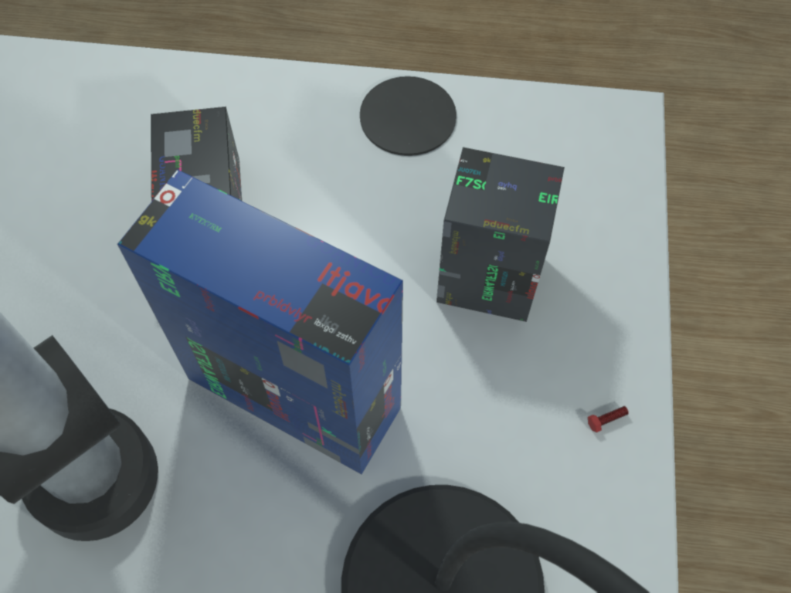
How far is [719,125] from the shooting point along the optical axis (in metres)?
1.78

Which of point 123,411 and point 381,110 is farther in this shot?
point 381,110

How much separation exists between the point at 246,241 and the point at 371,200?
0.930ft

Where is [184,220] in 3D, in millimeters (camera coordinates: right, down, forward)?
(-128, -46, 554)

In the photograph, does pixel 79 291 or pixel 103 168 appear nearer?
pixel 79 291

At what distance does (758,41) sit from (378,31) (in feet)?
2.58

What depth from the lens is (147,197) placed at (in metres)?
0.82

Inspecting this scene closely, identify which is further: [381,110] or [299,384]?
[381,110]

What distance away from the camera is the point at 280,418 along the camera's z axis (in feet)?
2.25

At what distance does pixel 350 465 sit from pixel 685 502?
3.011 ft

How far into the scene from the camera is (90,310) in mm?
767

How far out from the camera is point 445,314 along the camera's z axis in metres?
0.77

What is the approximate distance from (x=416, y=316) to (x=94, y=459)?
0.923ft

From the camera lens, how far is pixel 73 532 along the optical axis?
0.65m

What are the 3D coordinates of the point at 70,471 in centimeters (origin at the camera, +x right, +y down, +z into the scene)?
(-21.4, 11.5, 60.2)

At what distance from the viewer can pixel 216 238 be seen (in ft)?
1.80

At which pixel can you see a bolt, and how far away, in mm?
(605, 418), 713 mm

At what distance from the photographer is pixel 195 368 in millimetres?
698
